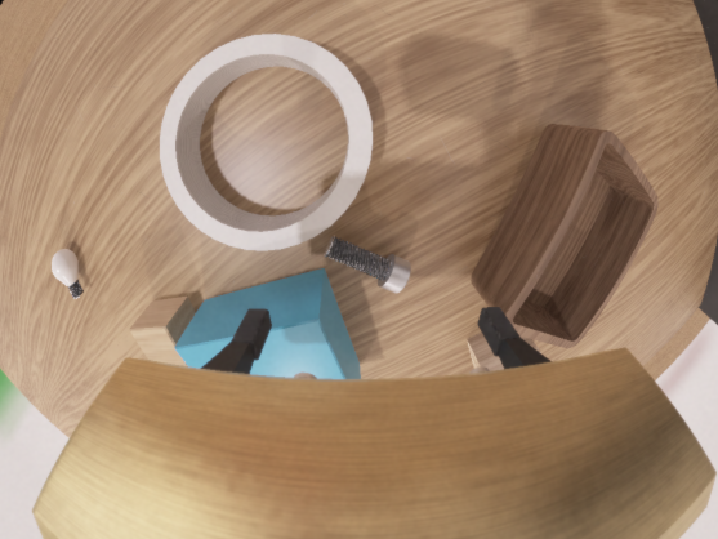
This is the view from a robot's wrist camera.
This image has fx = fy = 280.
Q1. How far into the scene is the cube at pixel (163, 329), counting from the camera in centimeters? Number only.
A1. 12.8

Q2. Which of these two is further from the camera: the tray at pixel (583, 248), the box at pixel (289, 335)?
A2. tray

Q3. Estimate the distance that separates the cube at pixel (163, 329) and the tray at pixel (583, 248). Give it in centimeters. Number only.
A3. 27.1

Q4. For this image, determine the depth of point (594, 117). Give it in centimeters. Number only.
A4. 11.3

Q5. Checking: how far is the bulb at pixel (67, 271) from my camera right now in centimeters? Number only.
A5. 12.2

